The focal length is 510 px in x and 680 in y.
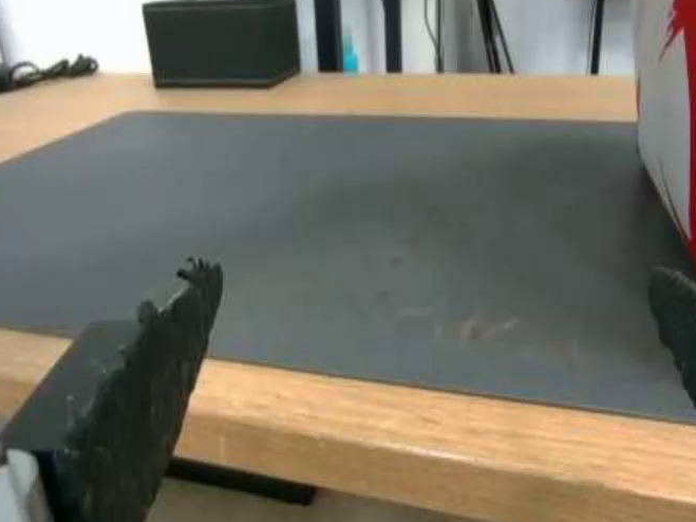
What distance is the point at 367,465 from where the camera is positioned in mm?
231

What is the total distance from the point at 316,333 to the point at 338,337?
0.043 feet

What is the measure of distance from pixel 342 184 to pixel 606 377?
259 mm

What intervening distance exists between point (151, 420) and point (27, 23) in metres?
1.172

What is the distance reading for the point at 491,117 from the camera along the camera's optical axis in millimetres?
582

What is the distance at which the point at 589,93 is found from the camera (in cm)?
64.6

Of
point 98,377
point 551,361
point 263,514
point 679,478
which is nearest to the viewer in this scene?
point 98,377

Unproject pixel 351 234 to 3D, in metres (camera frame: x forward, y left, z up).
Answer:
(0.366, -0.003, 0.014)

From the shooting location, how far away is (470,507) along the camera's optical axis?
0.723 feet

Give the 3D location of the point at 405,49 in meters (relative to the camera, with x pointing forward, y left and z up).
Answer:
(1.874, -0.212, 0.577)

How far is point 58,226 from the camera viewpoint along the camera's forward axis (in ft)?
1.360

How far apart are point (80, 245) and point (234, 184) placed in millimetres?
127

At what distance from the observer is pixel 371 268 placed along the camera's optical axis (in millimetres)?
327

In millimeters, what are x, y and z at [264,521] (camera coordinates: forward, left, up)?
(1256, 198, -472)

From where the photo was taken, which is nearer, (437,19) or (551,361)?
(551,361)

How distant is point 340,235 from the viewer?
367mm

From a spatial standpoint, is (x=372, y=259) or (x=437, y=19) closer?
(x=372, y=259)

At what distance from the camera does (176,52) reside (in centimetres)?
81.8

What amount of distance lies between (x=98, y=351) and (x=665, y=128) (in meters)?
0.300

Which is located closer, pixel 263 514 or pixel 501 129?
pixel 501 129

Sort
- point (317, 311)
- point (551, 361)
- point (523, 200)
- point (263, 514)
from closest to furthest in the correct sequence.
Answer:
point (551, 361)
point (317, 311)
point (523, 200)
point (263, 514)

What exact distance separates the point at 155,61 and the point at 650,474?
818 mm

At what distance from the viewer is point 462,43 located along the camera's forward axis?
2.575 meters
